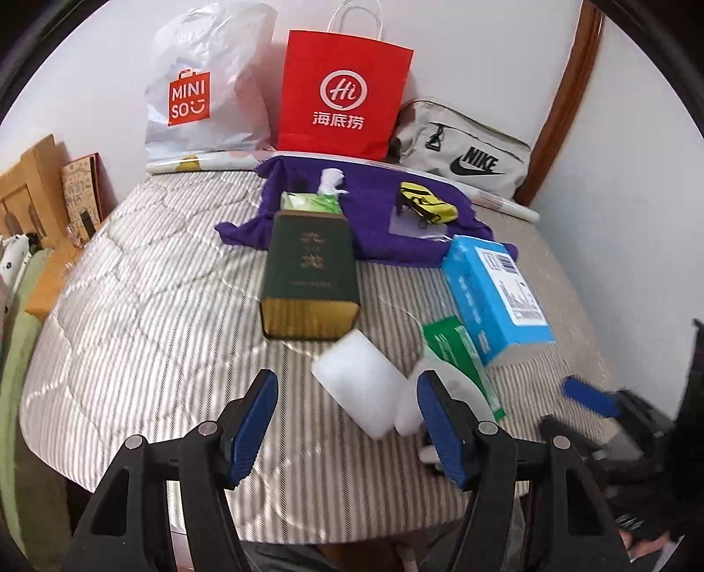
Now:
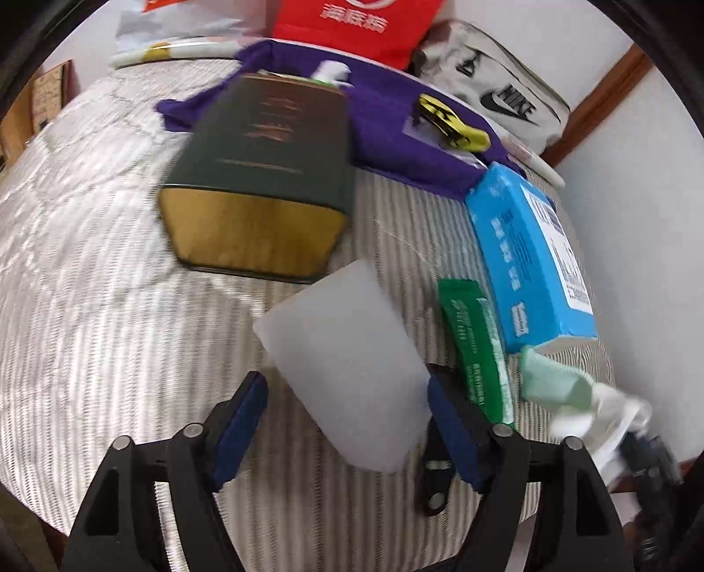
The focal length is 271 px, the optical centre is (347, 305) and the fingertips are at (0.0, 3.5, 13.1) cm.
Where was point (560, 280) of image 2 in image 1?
[507, 310]
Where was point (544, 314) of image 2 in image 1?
[496, 336]
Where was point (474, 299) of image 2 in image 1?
[454, 329]
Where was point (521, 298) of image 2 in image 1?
[482, 328]
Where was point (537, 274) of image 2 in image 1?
[488, 311]
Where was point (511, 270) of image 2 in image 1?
[474, 311]
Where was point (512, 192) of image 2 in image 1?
[468, 255]
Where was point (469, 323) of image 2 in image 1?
[449, 348]
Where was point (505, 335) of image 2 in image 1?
[479, 351]
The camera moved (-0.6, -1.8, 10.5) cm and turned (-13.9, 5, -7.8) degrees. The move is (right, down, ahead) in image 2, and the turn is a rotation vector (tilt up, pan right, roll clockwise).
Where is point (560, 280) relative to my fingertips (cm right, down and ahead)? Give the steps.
In image 1: (507, 310)
Lens distortion: too large to triangulate
Depth ≈ 14.6 cm
Right of the camera ≈ 14.9 cm
Down from the camera ≈ -1.8 cm
Offset = (right, down, depth) − fingertips = (14.9, -1.8, 14.6) − (0.0, 3.5, 13.1) = (14.9, -5.3, 1.5) cm
Would the fingertips close on that exact spot? no
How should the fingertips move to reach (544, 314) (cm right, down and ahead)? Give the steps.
In image 1: (496, 336)
Lens distortion: too large to triangulate
Depth ≈ 14.4 cm
Right of the camera ≈ 12.9 cm
Down from the camera ≈ 0.6 cm
Offset = (right, down, depth) − fingertips = (12.9, 0.6, 14.4) − (0.0, 3.5, 13.1) = (12.9, -2.9, 1.3) cm
Would the fingertips close on that exact spot? no
